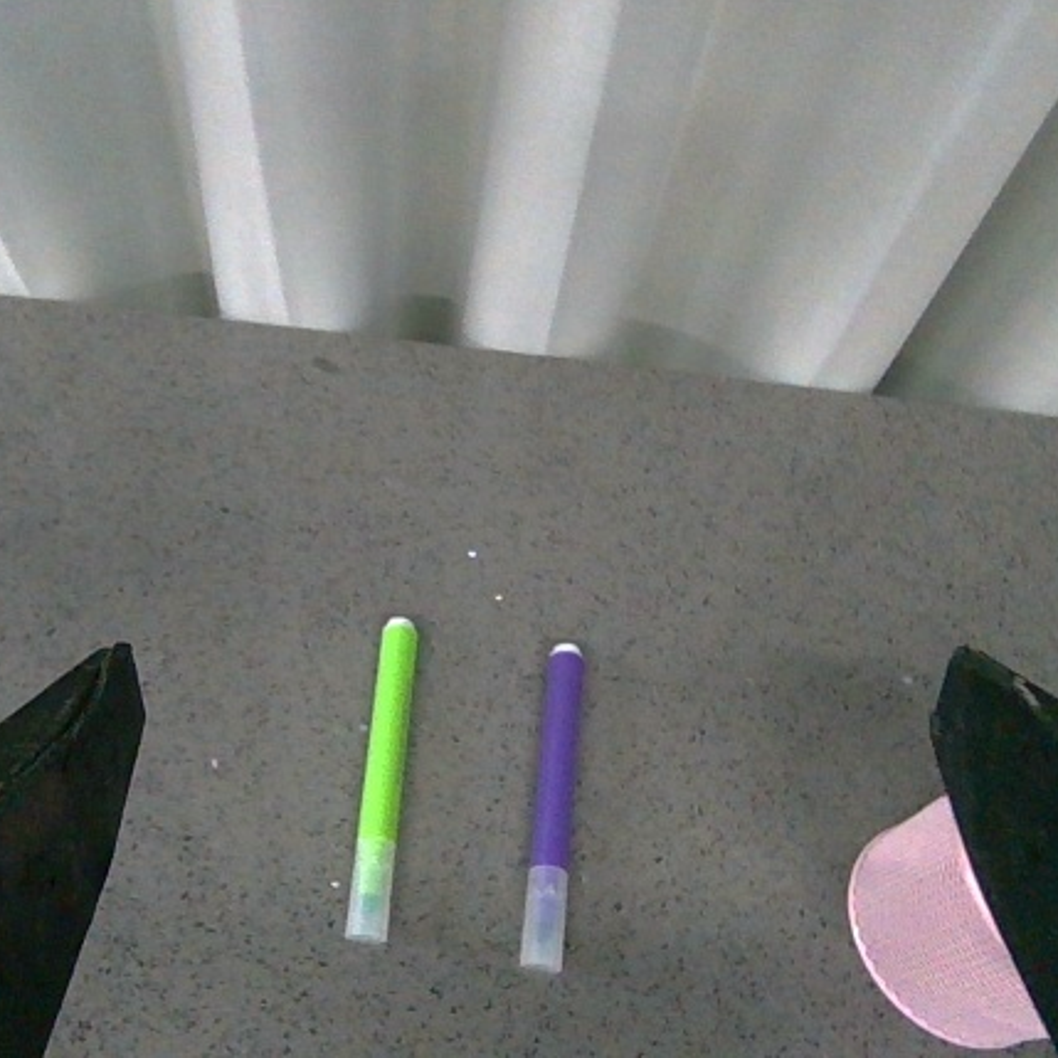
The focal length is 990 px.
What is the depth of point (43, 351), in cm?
53.7
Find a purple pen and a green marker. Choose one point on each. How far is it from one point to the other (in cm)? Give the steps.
Purple pen: pixel (563, 681), depth ≈ 42.5 cm
Green marker: pixel (398, 649), depth ≈ 42.9 cm
Gap in the image plane ≈ 7.3 cm
Depth gap = 42.9 − 42.5 = 0.4 cm
Straight-line distance = √(gap in the image plane² + depth gap²) = √(7.3² + 0.4²) = 7.3 cm
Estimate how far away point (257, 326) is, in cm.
56.1
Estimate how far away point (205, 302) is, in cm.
59.9
